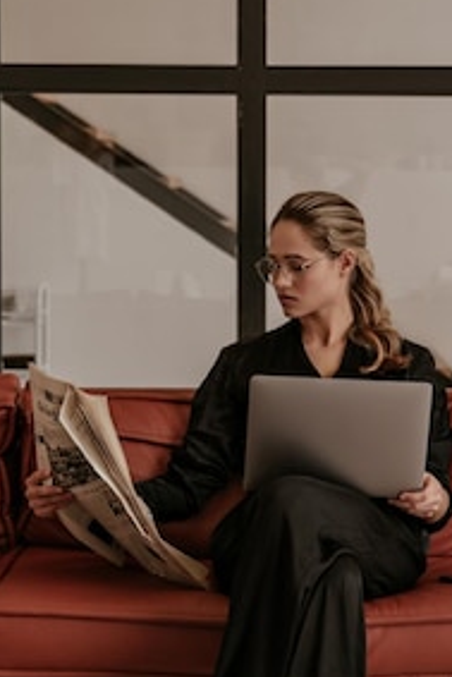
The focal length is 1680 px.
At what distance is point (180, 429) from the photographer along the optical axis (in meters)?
3.60

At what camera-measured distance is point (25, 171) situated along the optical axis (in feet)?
14.4

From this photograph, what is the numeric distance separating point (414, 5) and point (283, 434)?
161 centimetres

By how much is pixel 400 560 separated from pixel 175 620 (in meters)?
0.43

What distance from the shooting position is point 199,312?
172 inches

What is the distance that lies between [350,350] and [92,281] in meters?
1.12

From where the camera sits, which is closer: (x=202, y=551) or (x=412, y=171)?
(x=202, y=551)

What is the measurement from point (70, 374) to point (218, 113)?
2.56 feet

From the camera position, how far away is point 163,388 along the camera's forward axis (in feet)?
13.1

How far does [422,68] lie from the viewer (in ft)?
14.1

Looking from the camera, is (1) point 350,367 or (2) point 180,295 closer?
(1) point 350,367

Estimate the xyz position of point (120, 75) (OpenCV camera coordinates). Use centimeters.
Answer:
(-27, -68, 434)

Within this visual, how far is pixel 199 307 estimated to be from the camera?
4.37 metres

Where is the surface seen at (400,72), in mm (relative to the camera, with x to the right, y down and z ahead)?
(450, -685, 4308)

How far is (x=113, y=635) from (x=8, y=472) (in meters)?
0.67

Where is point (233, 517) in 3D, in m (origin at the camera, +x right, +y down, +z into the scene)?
(0.01, 0.33, 3.13)

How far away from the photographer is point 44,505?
332 cm

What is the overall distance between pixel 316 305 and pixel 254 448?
38cm

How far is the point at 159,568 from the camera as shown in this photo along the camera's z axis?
3.23 m

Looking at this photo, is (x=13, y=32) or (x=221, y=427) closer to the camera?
(x=221, y=427)

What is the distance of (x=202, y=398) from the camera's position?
3504 millimetres
